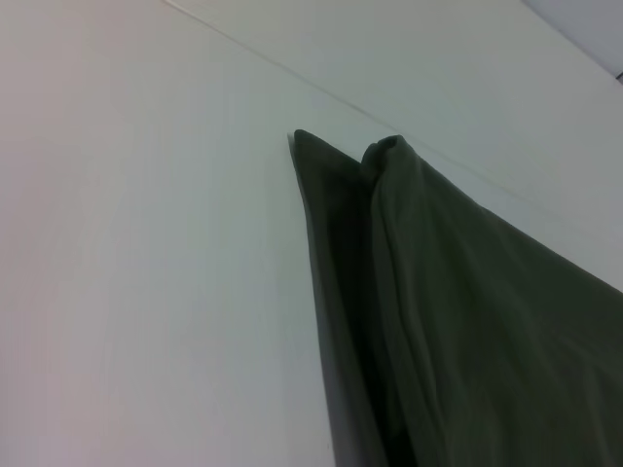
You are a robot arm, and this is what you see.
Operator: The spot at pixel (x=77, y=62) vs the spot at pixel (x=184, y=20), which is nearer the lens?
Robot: spot at pixel (x=77, y=62)
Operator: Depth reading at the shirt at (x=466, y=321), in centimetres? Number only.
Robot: 30.0
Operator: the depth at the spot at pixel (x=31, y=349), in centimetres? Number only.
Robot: 16.3
